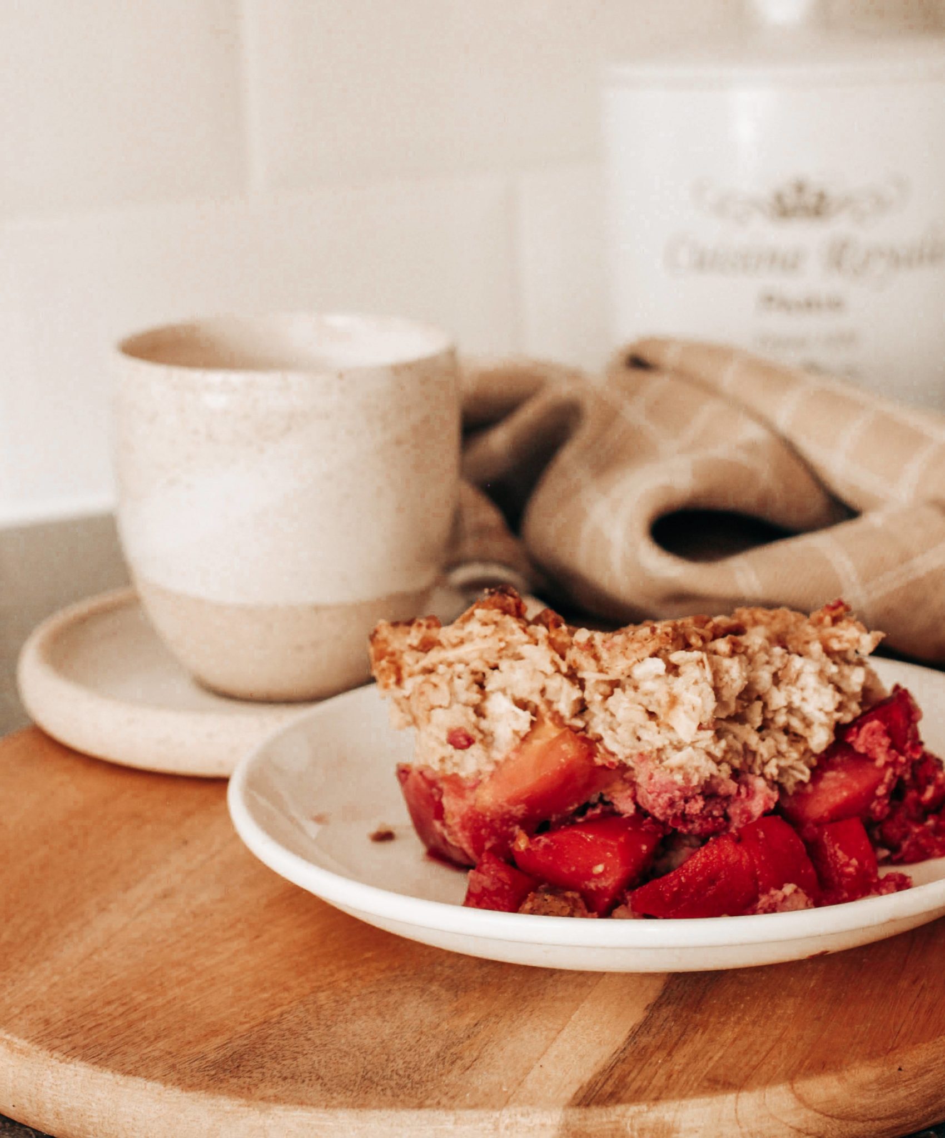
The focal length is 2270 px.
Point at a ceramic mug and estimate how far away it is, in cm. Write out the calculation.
Location: (285, 488)
Opposite edges: (240, 697), (326, 314)
Apparent span = sqrt((326 - 240)^2 + (697 - 314)^2) = 393 px
Actual span ≈ 9.3 cm
Distance from the camera = focal length * actual span / apparent span = 2270 * 9.3 / 393 = 53.7 cm
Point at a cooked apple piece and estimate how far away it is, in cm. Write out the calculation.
Location: (591, 857)
Opposite edges: (516, 864), (655, 851)
Apparent span = sqrt((655 - 516)^2 + (864 - 851)^2) = 140 px
Actual span ≈ 2.7 cm
Distance from the camera = focal length * actual span / apparent span = 2270 * 2.7 / 140 = 43.8 cm
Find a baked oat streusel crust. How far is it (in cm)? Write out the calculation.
Location: (631, 689)
Opposite edges: (378, 682), (880, 692)
Apparent span = sqrt((880 - 378)^2 + (692 - 682)^2) = 502 px
Actual span ≈ 9.9 cm
Distance from the camera = focal length * actual span / apparent span = 2270 * 9.9 / 502 = 44.8 cm
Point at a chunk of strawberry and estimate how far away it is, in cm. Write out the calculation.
Location: (502, 795)
Opposite edges: (416, 827), (593, 762)
Apparent span = sqrt((593 - 416)^2 + (827 - 762)^2) = 189 px
Actual span ≈ 3.7 cm
Distance from the camera = focal length * actual span / apparent span = 2270 * 3.7 / 189 = 44.4 cm
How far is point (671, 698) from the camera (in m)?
0.439
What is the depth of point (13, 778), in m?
0.535
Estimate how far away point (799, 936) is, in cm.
40.5
